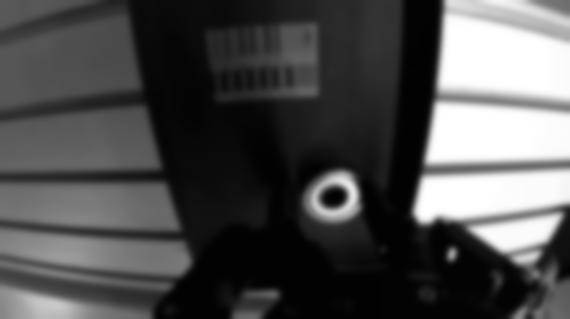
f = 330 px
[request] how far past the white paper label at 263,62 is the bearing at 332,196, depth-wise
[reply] It's 1.3 inches deeper.
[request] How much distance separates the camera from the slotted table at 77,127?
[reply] Close to 6.6 inches.
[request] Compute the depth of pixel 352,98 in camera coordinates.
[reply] About 6.1 inches.
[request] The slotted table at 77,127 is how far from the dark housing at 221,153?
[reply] Close to 3.6 inches.
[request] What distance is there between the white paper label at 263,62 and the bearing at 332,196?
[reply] I'd say 3.2 inches.
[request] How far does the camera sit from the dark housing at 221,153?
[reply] 6.7 inches.
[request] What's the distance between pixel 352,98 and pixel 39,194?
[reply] My estimate is 8.7 inches.
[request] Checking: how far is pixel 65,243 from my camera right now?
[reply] That's 8.7 inches.
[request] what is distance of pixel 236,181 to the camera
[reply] Roughly 7.0 inches from the viewpoint.
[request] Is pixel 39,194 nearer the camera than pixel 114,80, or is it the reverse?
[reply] Pixel 114,80 is nearer the lens.
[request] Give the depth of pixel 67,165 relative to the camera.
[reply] I'd say 7.1 inches.
